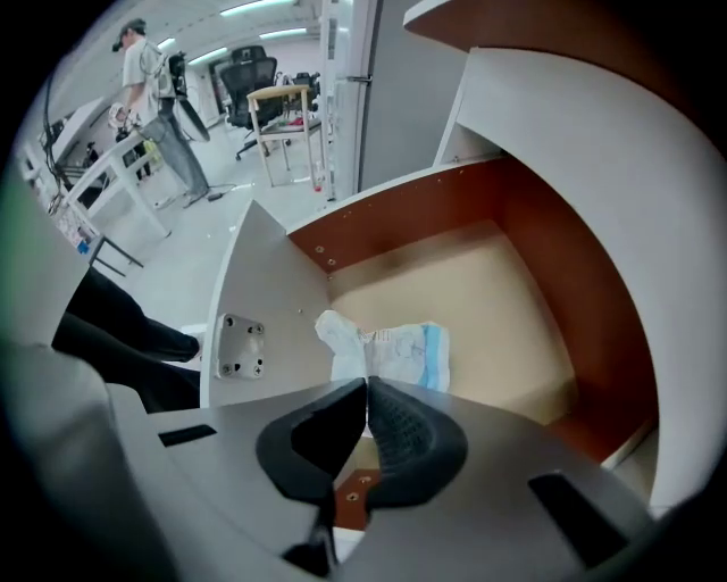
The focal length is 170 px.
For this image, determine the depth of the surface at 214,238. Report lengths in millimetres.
923 millimetres
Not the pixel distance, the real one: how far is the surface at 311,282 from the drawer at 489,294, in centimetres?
25.6 centimetres
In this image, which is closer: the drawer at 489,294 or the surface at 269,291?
The surface at 269,291
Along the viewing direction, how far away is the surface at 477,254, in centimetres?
23.4 centimetres
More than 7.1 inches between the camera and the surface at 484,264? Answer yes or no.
Yes
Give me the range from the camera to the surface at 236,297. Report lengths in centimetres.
13.3 centimetres
